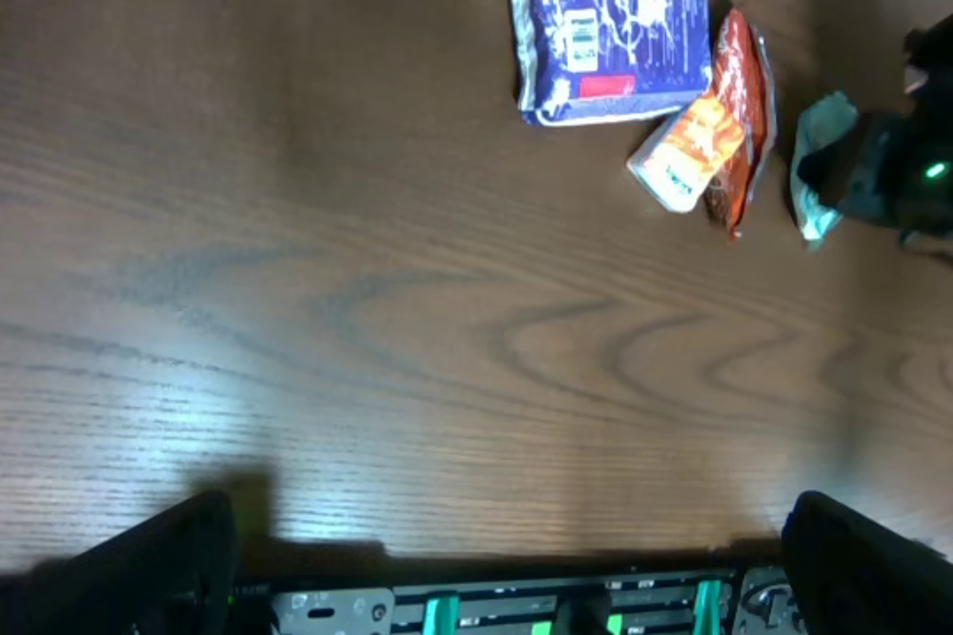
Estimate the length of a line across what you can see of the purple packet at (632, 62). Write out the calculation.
Physical span ≈ 12.6 cm
Edge pixels: (518, 62), (711, 62)
Span in the image = 711 − 518 = 193 px
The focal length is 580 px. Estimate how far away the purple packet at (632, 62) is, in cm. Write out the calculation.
Depth = focal length × physical span / span in the image = 580 × 12.6 / 193 = 37.9 cm
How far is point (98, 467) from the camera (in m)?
0.312
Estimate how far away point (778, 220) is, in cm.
49.5
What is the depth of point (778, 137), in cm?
48.3
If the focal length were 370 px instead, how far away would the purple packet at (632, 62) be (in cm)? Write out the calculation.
Depth = focal length × physical span / span in the image = 370 × 12.6 / 193 = 24.2 cm
